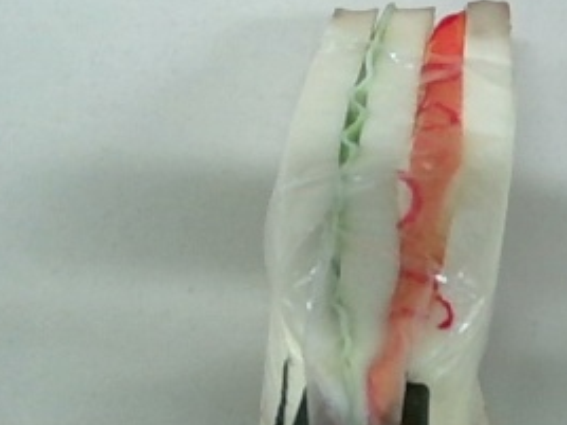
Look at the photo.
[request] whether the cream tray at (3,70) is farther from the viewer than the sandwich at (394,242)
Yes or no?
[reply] yes
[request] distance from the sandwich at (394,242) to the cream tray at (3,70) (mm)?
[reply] 135 millimeters
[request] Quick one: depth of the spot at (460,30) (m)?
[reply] 0.181 meters
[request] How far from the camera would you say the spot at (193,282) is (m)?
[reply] 0.248 meters
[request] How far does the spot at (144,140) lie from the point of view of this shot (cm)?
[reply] 24.0 centimeters
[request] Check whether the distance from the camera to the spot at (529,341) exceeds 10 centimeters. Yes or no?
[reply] yes
